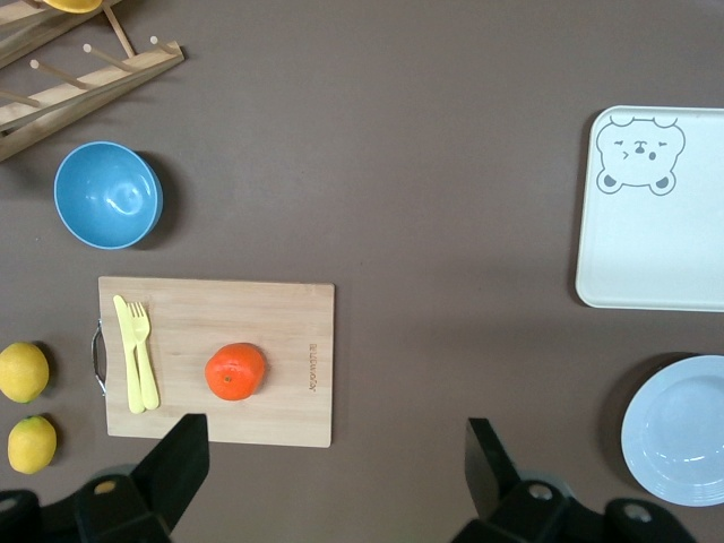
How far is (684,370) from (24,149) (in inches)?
37.73

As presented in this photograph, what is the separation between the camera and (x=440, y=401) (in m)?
0.629

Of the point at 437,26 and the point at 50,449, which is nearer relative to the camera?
the point at 437,26

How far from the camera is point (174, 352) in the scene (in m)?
0.619

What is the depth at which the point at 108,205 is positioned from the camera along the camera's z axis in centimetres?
58.7

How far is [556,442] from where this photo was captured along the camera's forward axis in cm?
63.3

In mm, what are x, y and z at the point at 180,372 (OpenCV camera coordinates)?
(-264, 138, 623)

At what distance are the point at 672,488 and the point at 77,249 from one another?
2.978ft

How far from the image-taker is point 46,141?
59.6cm

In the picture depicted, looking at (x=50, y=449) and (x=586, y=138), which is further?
(x=50, y=449)

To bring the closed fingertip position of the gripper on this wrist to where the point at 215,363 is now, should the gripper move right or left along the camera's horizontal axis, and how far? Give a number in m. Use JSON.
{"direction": "left", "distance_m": 0.184}

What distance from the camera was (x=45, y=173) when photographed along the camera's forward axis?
1.973 feet

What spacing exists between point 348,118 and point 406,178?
0.361 ft

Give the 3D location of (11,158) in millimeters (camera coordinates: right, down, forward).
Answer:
(-488, -162, 600)

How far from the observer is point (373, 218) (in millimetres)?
597

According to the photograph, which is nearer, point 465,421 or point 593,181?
point 593,181

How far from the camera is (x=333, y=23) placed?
56.5cm

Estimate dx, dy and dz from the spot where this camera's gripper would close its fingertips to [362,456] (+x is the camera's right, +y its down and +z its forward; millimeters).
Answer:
(6, 203, 479)

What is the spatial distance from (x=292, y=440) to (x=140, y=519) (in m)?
0.580

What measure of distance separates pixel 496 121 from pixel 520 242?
16.4 cm

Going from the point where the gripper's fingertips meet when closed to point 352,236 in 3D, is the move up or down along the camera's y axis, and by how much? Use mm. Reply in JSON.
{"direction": "up", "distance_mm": 116}

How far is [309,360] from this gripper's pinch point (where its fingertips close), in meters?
0.460

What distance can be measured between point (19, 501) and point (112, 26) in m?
0.660

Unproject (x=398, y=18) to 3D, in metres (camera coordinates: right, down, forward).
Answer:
(0.043, -0.333, 0.562)

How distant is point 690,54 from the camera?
0.559m
